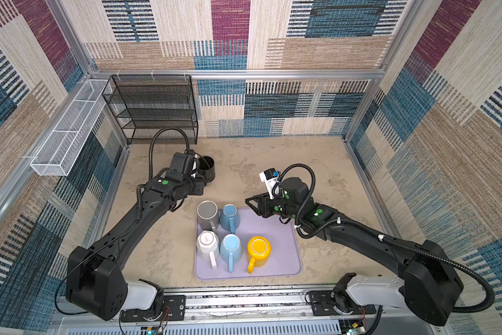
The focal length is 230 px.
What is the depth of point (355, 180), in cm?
106.9
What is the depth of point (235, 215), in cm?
84.7
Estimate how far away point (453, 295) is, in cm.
43.4
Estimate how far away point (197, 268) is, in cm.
82.5
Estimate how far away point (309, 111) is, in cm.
116.1
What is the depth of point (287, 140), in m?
1.234
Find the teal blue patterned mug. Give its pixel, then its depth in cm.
(229, 219), 84.8 cm
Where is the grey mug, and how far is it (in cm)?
(207, 211), 84.6 cm
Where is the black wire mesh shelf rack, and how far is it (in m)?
(149, 109), 1.122 m
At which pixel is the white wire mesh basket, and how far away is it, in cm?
(65, 141), 95.8 cm
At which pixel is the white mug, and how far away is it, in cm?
(207, 245), 76.9 cm
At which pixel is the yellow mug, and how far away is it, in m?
(259, 248), 0.771 m
